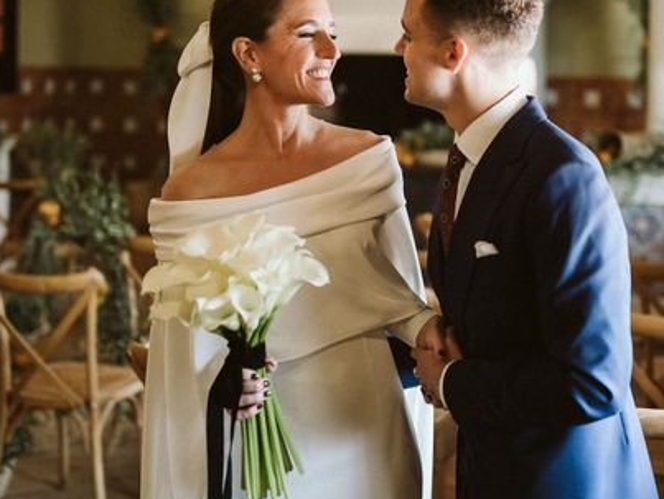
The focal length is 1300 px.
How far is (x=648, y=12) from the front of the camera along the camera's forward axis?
8.96 metres

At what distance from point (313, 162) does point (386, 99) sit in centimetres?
842

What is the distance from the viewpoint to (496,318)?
1.81 m

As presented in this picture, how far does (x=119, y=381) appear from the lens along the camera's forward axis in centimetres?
439

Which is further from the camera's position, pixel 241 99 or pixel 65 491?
pixel 65 491

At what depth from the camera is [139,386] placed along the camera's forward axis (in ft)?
14.3

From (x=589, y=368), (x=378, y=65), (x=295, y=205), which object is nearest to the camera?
(x=589, y=368)

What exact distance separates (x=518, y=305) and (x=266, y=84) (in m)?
0.71

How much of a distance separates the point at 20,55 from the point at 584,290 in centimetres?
983

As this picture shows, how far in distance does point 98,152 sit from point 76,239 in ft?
21.6

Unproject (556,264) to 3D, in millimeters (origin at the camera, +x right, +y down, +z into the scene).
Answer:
(293, 19, 1691)

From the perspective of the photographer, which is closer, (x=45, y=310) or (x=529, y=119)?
(x=529, y=119)

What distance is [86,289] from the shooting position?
4101 millimetres

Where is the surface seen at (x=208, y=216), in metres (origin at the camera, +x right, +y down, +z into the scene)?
(-0.21, -0.06, 2.20)

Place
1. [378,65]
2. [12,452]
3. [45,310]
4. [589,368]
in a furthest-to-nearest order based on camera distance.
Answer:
[378,65], [45,310], [12,452], [589,368]

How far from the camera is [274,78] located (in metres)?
2.26

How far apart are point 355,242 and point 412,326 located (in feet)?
0.57

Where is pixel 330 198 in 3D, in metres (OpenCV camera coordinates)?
(0.00, -0.09, 2.19)

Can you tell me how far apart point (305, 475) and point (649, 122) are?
20.9ft

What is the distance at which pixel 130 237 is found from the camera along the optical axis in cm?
494

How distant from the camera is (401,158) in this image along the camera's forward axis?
7.90 meters

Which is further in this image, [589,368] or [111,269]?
[111,269]

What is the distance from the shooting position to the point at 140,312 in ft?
18.0
